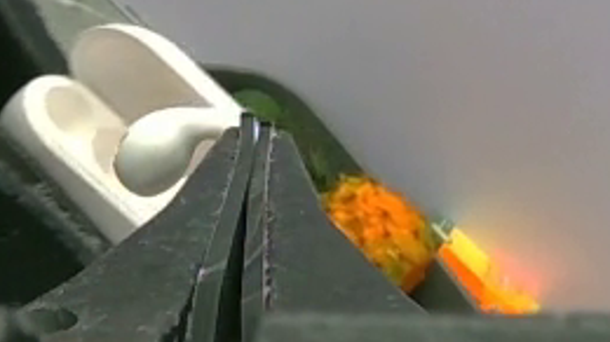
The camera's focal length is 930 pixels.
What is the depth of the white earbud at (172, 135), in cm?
15.5
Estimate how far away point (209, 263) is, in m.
0.09
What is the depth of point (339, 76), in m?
0.90
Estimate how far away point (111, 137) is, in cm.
20.7
